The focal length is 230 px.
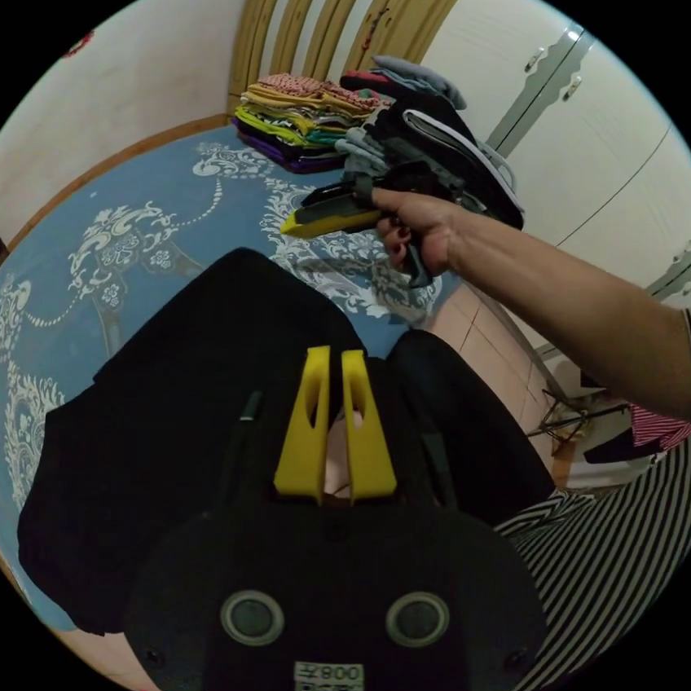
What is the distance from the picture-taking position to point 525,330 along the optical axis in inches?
67.13

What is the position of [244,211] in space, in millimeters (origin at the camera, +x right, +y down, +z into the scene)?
(-265, -361, 515)

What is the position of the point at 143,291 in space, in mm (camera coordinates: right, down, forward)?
(-427, -123, 363)

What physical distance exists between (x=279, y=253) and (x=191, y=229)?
24.7 centimetres

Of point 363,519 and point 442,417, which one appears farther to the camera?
point 442,417

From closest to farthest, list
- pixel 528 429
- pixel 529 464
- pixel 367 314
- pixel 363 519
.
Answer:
1. pixel 363 519
2. pixel 529 464
3. pixel 367 314
4. pixel 528 429

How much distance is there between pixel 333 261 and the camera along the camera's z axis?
0.522m

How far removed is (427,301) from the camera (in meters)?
0.561

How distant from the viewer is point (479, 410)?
1.137ft

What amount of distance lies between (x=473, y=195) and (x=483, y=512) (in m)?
0.652

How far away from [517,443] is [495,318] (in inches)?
73.02

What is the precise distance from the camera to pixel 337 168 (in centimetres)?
70.8

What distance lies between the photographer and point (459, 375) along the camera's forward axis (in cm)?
39.4

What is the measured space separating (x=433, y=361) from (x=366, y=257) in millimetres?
307

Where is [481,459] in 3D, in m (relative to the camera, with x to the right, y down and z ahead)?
(0.222, 0.180, 0.302)

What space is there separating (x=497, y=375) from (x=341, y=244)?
5.354ft

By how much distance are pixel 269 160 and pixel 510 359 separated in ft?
7.007

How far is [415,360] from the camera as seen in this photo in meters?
0.429

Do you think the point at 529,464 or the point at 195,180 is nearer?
the point at 529,464

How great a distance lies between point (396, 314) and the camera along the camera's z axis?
1.647 ft

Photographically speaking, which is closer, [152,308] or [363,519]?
[363,519]

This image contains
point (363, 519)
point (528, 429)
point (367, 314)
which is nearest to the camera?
point (363, 519)

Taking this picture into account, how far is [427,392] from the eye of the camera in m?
0.387
